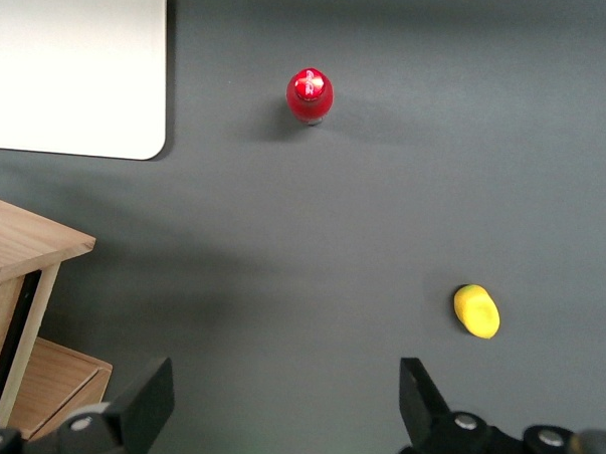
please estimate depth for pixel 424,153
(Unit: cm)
55.0 cm
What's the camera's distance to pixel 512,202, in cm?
56.2 cm
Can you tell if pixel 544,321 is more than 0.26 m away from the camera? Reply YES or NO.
YES
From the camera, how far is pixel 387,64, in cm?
53.0 cm
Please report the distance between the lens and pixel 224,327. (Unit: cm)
59.8 cm
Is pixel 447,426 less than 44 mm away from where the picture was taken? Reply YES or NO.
NO
